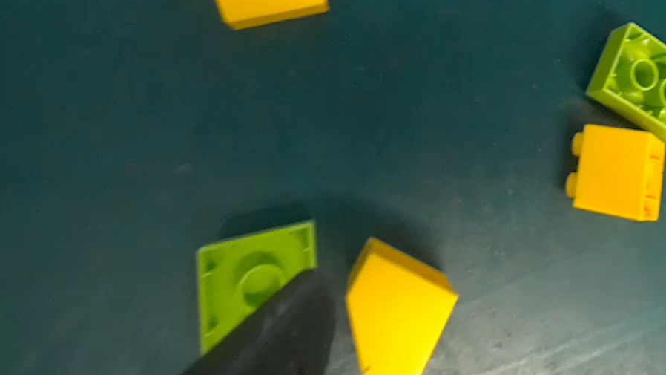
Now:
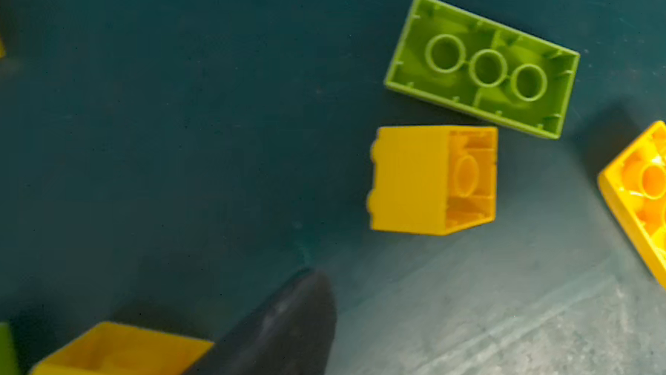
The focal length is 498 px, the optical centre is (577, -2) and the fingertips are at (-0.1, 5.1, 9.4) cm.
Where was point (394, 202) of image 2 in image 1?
[595, 186]
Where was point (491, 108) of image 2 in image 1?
out of view
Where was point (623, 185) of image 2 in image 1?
out of view
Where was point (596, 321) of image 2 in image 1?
out of view
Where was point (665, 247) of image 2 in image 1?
out of view
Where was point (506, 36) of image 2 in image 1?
out of view
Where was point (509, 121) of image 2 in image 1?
out of view
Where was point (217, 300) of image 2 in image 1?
[448, 239]
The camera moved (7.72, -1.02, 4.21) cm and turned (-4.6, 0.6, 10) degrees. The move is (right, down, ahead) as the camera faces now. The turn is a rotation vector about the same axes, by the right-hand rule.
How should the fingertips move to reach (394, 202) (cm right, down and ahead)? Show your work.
Match in image 1: (595, 186)
Lens distortion: small
With the camera's turn undone = (595, 186) rotated by (4.6, -0.6, -10) degrees = (617, 136)
Shift in x = 617 - 394 = 223 px
Pixels from centre = 617 - 577 = 40 px
Depth = (focal length * move right - pixels from centre * move ahead) / shift = (498 * 7.72 - 40 * 4.21) / 223 = (3844.56 - 168.4) / 223 = 3676.16 / 223 = 16.5 cm
Right of the camera ≈ -6.0 cm
Down from the camera ≈ 6.2 cm
From the fingertips = (right, down, depth) - fingertips = (-6.0, 6.2, 16.5) - (-0.1, 5.1, 9.4) = (-5.9, 1.1, 7.1) cm
Between the fingers? no
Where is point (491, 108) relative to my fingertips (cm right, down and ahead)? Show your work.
Match in image 1: out of view, so can't triangulate
Estimated depth ≈ 18.4 cm
Right of the camera ≈ -3.2 cm
Down from the camera ≈ 3.8 cm
From the fingertips = (right, down, depth) - fingertips = (-3.2, 3.8, 18.4) - (-0.1, 5.1, 9.4) = (-3.1, -1.3, 9.0) cm
Between the fingers? no
